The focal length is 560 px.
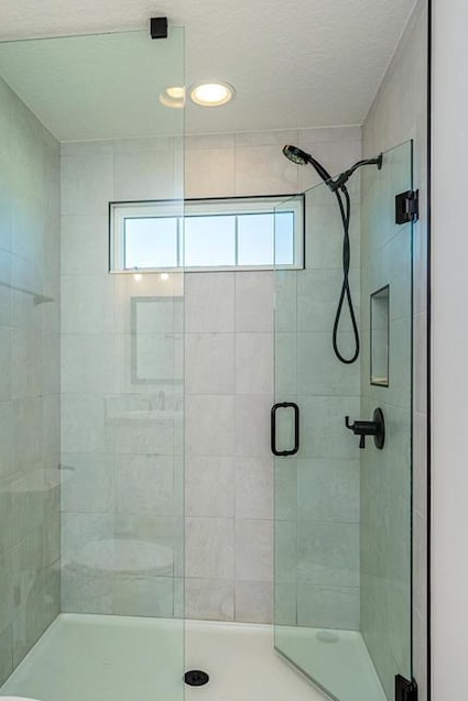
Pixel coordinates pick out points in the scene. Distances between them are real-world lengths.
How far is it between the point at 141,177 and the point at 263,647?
6.83 ft

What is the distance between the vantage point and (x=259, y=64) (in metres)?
2.13

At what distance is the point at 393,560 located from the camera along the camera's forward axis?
77.0 inches

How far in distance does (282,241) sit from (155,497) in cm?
127

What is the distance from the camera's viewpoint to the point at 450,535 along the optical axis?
1.45 meters

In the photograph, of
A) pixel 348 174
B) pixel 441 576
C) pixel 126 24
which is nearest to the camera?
pixel 441 576

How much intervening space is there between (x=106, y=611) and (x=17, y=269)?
4.31 feet

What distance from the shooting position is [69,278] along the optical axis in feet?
6.55

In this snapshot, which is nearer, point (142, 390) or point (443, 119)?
point (443, 119)

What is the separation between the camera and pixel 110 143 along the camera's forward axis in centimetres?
198

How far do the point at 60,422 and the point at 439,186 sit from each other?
147 centimetres

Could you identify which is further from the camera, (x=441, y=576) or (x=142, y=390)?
(x=142, y=390)

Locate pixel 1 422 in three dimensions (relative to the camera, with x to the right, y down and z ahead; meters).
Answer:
(-0.85, 0.26, 1.98)

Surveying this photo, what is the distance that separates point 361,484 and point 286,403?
471mm

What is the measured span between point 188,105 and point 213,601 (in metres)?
2.30

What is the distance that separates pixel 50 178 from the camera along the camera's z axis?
205 centimetres

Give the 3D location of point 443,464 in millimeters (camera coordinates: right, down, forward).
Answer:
(556, 309, 1530)

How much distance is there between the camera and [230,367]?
2.73 m

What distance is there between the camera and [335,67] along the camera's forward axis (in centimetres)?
218

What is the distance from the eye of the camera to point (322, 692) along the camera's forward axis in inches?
85.7

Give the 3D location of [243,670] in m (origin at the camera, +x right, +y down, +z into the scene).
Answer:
(0.04, 1.35, 2.30)

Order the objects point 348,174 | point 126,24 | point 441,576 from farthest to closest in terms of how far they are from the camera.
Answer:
point 348,174 → point 126,24 → point 441,576
